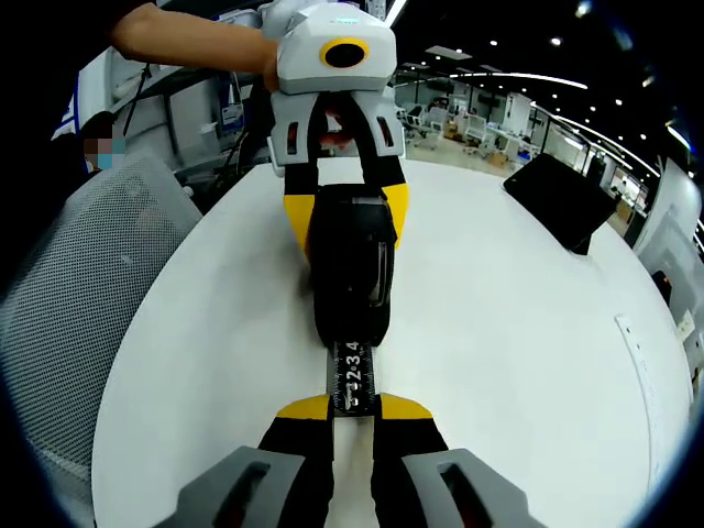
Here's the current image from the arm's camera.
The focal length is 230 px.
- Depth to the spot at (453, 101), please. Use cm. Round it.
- Depth: 360 cm.
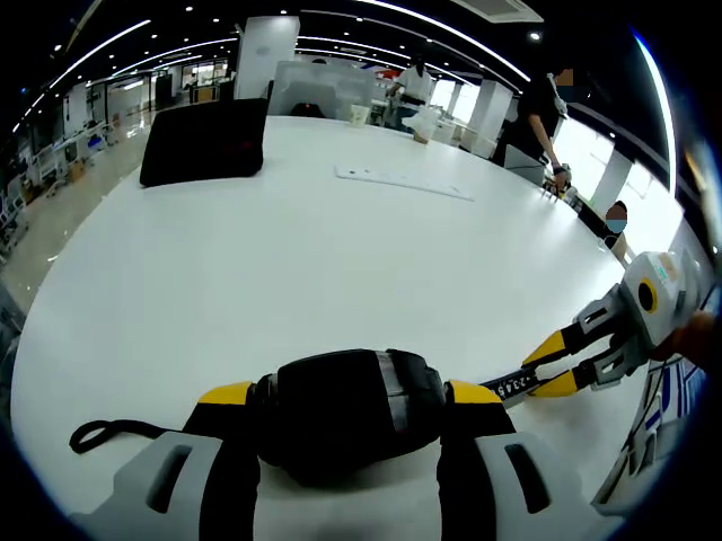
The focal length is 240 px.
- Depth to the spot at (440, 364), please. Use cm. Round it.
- Depth: 18 cm.
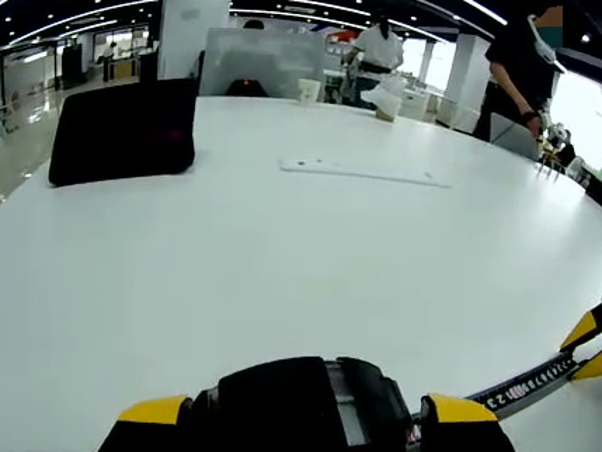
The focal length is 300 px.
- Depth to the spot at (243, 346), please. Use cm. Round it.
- Depth: 19 cm.
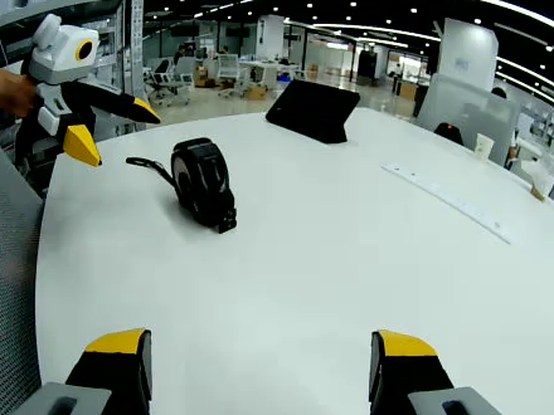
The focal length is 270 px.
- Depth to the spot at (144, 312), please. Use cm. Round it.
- Depth: 19 cm.
